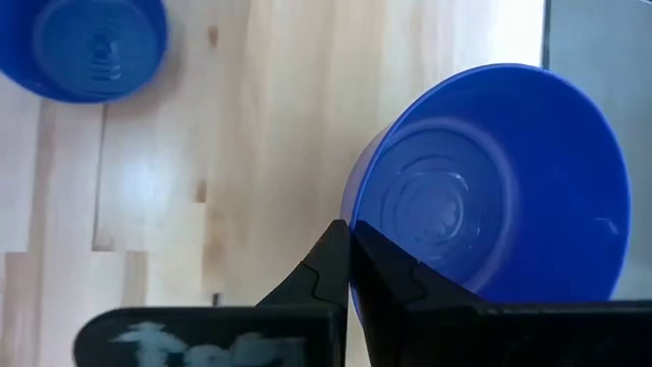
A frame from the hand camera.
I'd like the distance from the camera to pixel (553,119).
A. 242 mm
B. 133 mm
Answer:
B
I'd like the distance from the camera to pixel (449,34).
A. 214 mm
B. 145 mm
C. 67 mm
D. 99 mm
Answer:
A
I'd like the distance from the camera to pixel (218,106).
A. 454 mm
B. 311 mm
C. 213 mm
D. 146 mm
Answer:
B
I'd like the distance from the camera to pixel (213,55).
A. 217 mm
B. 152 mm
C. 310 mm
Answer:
C
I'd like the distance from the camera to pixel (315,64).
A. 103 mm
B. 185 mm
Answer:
B
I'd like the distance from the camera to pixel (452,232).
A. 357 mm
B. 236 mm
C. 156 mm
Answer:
C
